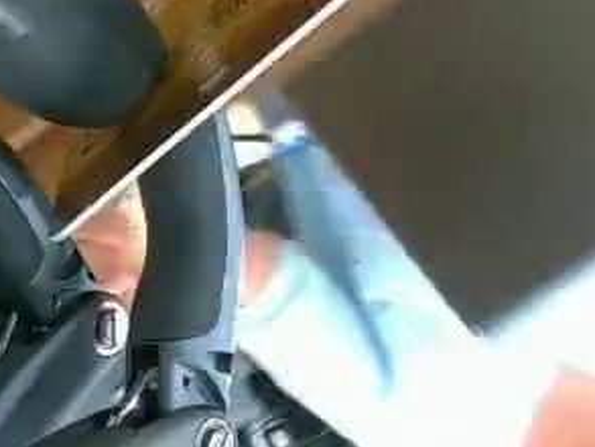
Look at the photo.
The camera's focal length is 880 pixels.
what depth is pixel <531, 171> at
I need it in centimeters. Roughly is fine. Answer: 29 cm
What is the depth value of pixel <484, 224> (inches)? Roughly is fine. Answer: 11 in
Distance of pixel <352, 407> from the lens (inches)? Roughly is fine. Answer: 35 in
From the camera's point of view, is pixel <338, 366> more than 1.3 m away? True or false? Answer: false
